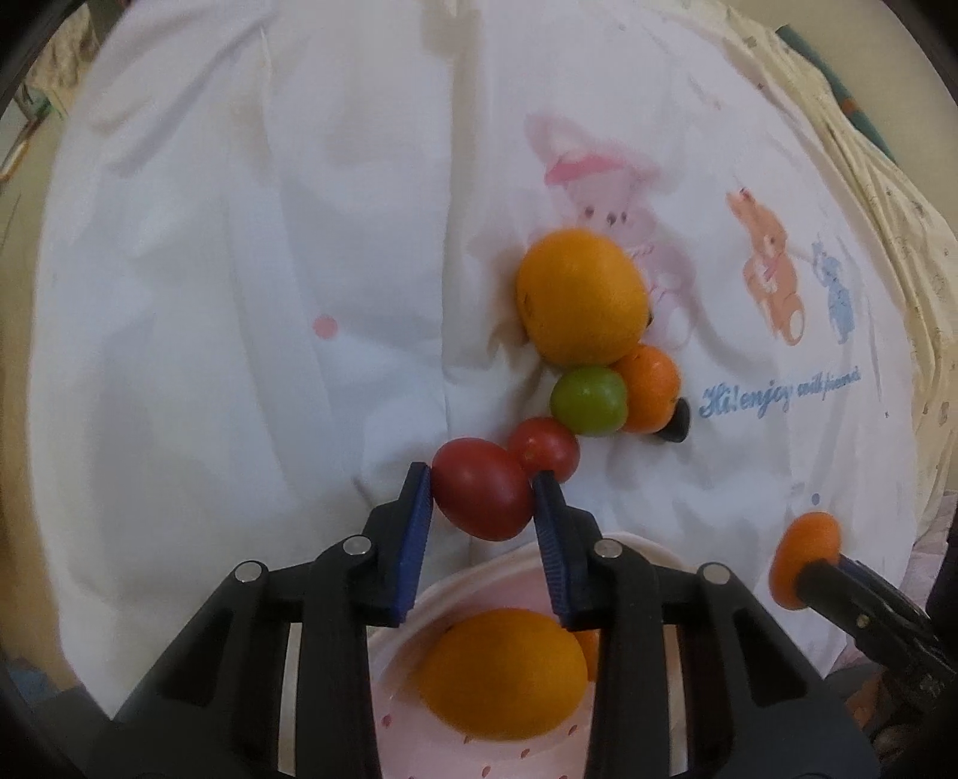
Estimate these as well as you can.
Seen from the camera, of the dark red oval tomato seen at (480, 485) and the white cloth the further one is the white cloth.
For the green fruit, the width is 3.1 cm.
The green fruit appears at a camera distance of 13.8 cm.
